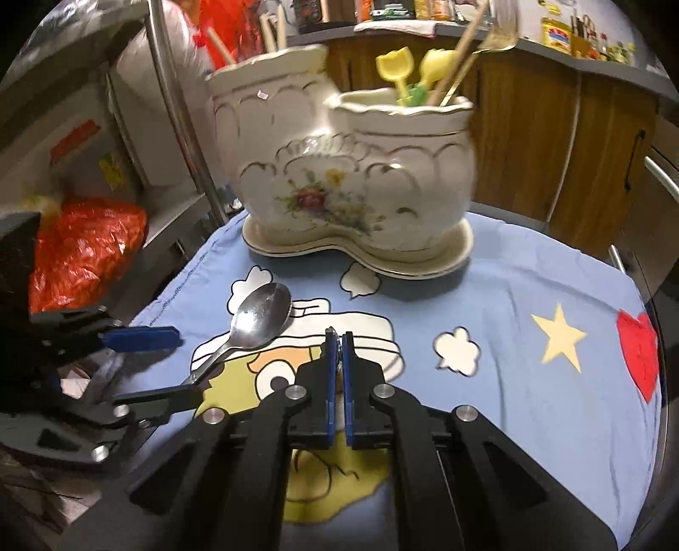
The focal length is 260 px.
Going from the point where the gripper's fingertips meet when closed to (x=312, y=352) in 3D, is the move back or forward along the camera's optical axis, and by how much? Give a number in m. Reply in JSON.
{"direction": "forward", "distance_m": 0.025}

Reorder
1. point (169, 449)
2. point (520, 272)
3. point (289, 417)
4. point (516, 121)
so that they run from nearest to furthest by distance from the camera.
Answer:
point (169, 449) → point (289, 417) → point (520, 272) → point (516, 121)

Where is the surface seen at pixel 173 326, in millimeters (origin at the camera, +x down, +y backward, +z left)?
(39, -176, 130)

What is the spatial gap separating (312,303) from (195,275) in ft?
0.378

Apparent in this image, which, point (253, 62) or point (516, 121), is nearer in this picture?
point (253, 62)

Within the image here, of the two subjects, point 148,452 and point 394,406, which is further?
point 148,452

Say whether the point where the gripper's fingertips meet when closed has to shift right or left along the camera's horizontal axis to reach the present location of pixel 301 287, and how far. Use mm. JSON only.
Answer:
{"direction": "left", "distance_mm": 27}

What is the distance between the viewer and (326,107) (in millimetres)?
123

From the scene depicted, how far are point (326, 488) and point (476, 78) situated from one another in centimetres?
101.5

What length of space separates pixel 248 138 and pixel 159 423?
0.165 m

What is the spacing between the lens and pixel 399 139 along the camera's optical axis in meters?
0.105

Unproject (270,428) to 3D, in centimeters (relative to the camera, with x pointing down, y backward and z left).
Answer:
(4.2, -6.2, 1.8)

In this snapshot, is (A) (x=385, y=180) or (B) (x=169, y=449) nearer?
(B) (x=169, y=449)

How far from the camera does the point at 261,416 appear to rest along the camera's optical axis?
0.067 metres

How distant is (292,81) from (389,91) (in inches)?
2.73

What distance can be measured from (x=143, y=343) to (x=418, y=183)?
0.200 m

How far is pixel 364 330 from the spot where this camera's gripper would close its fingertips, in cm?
3.5

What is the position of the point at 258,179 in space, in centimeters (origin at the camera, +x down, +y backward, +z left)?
(-5.9, -14.3, 4.6)

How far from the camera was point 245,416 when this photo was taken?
0.238 ft

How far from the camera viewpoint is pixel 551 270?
0.158 metres

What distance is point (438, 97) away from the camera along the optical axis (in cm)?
12.0

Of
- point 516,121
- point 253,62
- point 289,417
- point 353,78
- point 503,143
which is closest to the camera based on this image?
point 289,417

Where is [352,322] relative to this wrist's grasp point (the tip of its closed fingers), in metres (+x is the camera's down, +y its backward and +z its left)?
(-0.008, -0.036, -0.009)

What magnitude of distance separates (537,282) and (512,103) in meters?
0.842

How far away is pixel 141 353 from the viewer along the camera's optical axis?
0.521 ft

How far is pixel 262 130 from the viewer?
0.123 metres

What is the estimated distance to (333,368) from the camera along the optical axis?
3.69 inches
